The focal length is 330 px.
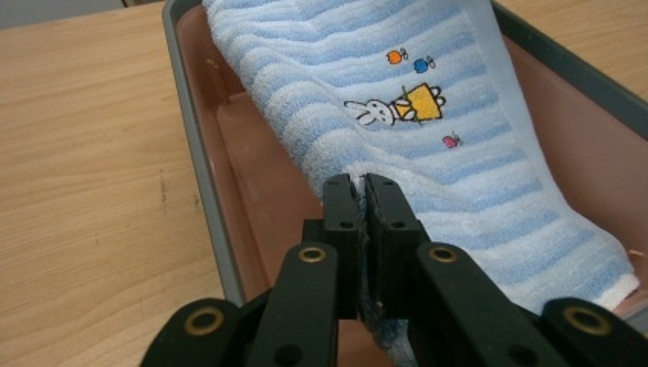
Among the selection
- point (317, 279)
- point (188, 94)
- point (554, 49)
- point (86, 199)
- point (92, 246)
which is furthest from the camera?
point (86, 199)

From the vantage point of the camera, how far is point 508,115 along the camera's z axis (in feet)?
0.594

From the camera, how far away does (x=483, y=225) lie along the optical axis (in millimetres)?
162

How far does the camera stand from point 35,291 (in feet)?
0.623

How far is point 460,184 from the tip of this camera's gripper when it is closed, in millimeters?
84

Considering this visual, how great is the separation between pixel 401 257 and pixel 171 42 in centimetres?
17.3

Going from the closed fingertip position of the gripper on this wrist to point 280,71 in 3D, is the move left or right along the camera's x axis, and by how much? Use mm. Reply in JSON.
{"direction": "left", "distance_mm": 31}

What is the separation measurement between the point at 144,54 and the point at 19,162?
0.485 feet

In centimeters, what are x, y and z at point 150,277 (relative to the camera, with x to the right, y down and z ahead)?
(-10.3, 5.5, 19.5)

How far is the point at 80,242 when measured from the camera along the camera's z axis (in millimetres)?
208

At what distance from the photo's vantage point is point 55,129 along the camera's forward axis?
0.267 metres

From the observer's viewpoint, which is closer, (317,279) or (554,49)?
(317,279)

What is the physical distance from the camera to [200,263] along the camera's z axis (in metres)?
0.200

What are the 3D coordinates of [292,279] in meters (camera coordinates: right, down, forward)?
(-0.006, 0.018, 0.063)

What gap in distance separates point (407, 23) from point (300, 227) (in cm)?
14.1

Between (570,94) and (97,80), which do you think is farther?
(97,80)

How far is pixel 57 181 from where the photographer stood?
0.236 meters

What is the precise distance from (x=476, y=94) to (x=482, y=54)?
0.078 feet

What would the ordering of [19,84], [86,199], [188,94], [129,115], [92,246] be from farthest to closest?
1. [19,84]
2. [129,115]
3. [86,199]
4. [92,246]
5. [188,94]

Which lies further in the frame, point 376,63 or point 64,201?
point 64,201

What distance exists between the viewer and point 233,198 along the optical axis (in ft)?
0.685

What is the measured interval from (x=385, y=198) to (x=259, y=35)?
0.452ft

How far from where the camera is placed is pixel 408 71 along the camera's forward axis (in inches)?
7.66

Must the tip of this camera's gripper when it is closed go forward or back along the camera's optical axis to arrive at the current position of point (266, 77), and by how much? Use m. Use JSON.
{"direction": "forward", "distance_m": 0.046}

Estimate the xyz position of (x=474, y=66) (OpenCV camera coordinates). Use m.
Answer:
(0.086, -0.067, 0.188)

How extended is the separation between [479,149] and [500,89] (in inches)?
1.46

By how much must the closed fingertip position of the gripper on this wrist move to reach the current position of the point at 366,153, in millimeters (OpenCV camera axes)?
(8, -20, 27)
